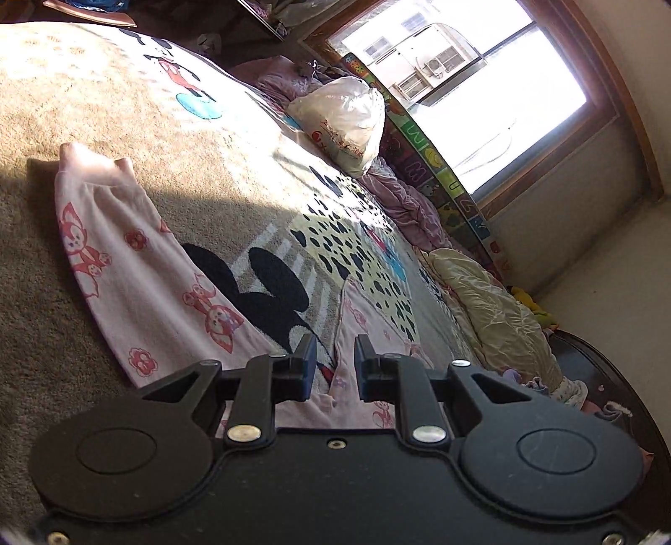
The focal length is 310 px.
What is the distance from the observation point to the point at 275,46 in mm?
1416

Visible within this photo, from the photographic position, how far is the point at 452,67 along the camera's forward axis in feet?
4.866

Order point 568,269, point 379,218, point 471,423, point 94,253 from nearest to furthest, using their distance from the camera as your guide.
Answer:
point 471,423, point 94,253, point 379,218, point 568,269

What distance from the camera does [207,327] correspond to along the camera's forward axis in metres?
0.179

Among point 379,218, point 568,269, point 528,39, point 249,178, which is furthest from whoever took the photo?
point 568,269

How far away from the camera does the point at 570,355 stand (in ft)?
4.276

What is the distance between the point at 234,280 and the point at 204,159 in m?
0.169

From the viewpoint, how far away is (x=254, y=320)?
22.6 cm

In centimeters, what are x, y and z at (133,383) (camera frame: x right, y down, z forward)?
(-9.7, 5.4, 11.8)

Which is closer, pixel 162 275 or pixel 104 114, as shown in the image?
pixel 162 275

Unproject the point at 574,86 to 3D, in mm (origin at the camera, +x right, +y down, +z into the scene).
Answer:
(1612, -1245, 1376)

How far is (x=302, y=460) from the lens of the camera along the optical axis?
0.054 meters

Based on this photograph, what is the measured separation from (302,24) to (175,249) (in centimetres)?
180.2

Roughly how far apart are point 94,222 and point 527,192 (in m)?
2.060

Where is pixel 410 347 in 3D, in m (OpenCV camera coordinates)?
(0.115, 0.120, 0.469)

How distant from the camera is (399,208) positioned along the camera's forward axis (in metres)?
1.343

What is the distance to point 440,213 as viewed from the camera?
1.752m

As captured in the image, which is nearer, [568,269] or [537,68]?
[537,68]

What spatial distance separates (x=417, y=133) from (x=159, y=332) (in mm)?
1699

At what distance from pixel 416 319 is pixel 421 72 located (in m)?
1.584

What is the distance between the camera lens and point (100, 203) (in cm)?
15.2

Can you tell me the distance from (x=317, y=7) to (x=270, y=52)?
37.7cm

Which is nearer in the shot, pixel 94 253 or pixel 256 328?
pixel 94 253
